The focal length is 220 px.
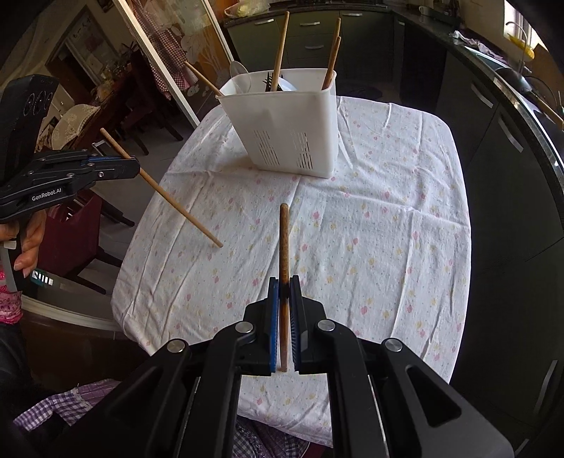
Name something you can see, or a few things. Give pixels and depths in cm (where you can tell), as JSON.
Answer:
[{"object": "light wooden chopstick", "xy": [169, 197]}, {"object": "white slotted utensil holder", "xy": [285, 130], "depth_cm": 25.0}, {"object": "darker chopstick", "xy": [283, 240], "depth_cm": 13.2}]

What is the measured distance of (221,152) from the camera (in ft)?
1.332

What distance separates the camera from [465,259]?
8.59 inches

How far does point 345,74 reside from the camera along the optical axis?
4.664 ft

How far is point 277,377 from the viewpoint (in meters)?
0.225

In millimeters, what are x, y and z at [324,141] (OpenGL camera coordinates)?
(55, 113, -248)

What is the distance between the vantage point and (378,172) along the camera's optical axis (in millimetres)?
307

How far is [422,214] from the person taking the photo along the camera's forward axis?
0.852ft

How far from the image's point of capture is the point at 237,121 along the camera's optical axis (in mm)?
258

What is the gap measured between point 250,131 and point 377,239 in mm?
223

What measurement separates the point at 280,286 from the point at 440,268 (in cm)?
23.9

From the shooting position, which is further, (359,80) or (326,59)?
(359,80)

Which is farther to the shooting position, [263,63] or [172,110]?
[172,110]

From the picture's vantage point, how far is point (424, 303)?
0.218 meters

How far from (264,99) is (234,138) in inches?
9.03

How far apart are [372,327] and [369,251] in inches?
3.87

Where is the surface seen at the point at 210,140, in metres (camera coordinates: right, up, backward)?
(-0.156, 0.206, -0.438)

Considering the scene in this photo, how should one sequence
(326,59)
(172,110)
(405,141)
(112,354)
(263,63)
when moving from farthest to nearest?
1. (172,110)
2. (263,63)
3. (326,59)
4. (112,354)
5. (405,141)
